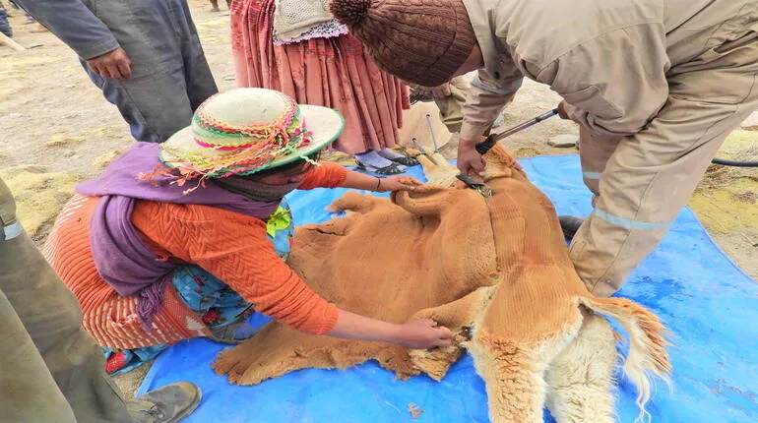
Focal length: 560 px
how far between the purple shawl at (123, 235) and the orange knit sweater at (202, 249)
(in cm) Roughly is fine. 17 centimetres
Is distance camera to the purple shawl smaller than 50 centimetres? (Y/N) N
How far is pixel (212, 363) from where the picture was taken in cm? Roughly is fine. 137 centimetres
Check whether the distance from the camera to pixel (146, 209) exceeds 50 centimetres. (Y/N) Y
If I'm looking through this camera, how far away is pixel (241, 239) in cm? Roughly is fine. 110 centimetres
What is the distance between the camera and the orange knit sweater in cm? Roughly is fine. 109 centimetres
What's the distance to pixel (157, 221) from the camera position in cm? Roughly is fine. 111 centimetres
